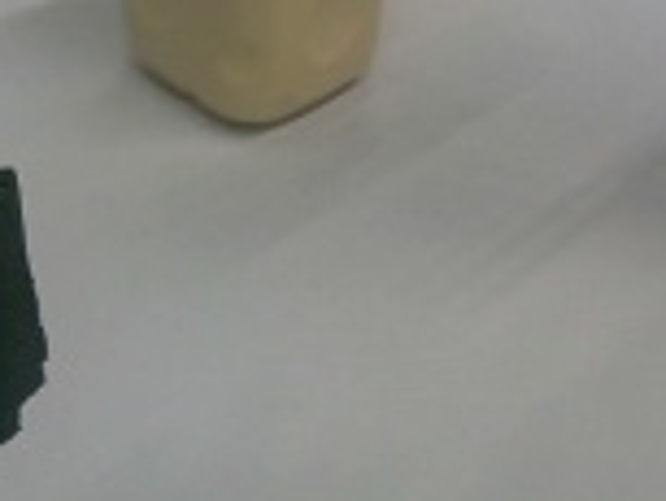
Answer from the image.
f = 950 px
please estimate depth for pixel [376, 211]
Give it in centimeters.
Maybe 33.8 centimeters.
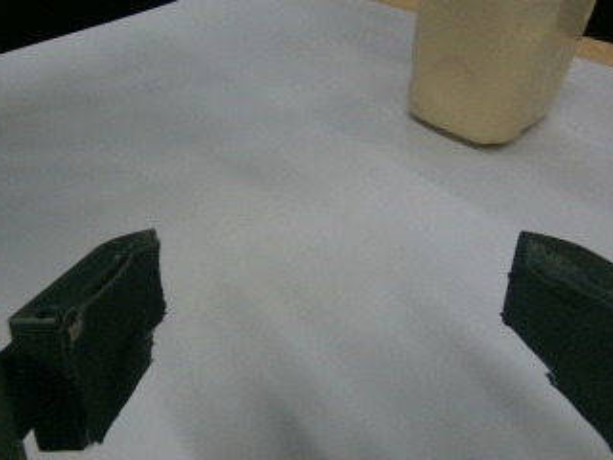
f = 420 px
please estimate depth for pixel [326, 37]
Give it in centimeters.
Maybe 42.9 centimeters.
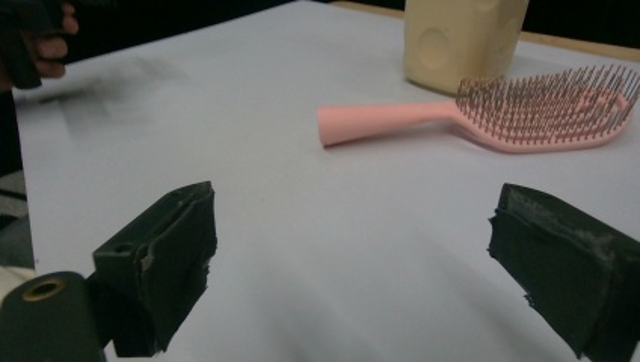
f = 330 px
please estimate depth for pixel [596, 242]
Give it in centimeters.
Maybe 6.1 centimeters.
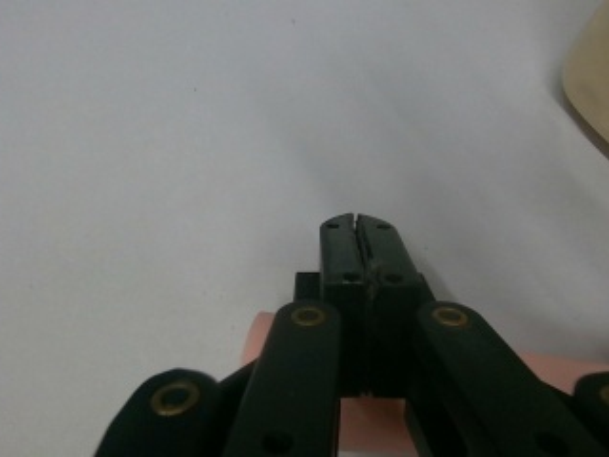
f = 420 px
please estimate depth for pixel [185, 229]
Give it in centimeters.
Maybe 12.9 centimeters.
